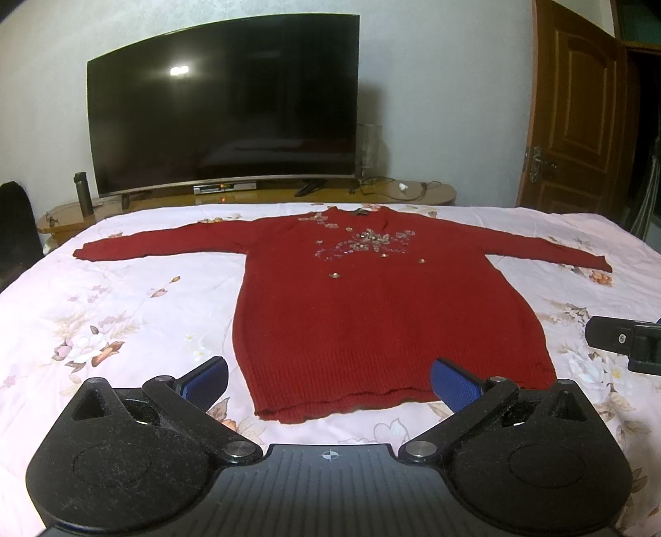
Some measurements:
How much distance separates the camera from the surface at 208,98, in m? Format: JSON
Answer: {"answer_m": 0.978}
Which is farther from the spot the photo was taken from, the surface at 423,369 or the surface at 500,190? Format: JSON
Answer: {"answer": "surface at 500,190"}
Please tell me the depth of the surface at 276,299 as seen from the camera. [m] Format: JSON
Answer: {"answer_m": 0.413}
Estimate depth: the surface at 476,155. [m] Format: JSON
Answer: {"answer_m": 1.444}
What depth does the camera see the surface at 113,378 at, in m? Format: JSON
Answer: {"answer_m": 0.274}
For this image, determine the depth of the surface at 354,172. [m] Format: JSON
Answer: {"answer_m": 1.215}
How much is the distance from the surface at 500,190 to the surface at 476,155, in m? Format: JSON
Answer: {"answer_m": 0.270}
